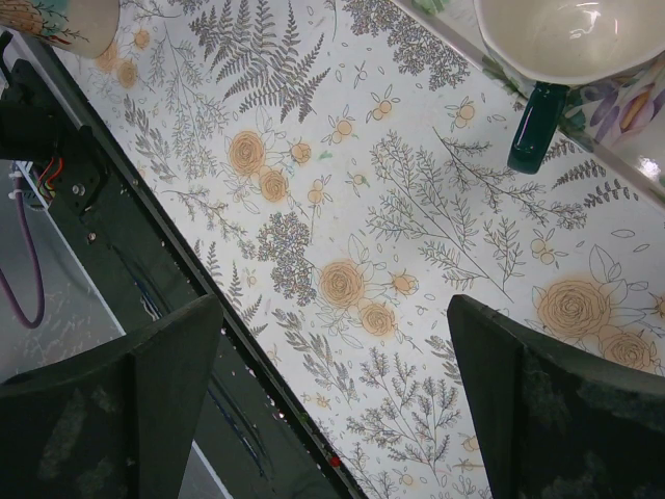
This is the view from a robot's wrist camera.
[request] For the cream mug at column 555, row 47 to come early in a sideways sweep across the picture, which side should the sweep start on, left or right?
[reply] Right
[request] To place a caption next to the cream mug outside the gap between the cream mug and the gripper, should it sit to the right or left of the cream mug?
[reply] Right
